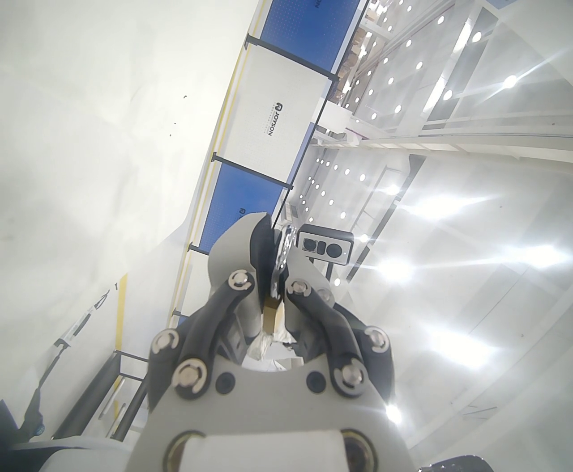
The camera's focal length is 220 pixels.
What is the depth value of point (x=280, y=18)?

approx. 230.3 centimeters

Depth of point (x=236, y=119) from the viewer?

approx. 277.3 centimeters

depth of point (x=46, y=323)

approx. 21.7 centimeters

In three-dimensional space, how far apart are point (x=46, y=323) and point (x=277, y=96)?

approx. 304.2 centimeters

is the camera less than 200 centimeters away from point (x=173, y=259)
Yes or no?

no

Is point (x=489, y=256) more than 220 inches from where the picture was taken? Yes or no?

no

